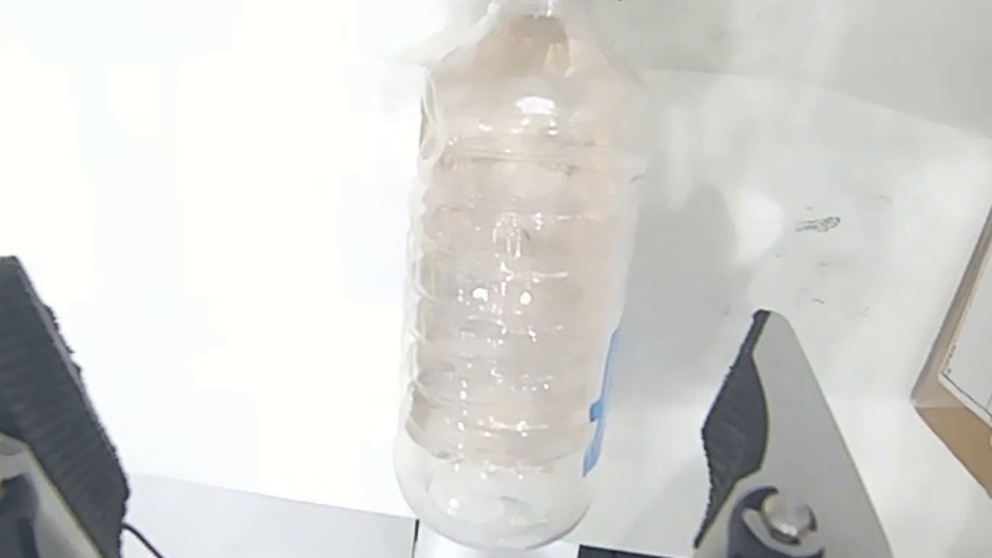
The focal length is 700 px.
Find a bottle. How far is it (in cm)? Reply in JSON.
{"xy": [532, 123], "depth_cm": 17.1}
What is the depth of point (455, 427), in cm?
20.0
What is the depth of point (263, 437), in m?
0.284
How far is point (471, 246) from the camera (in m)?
0.183
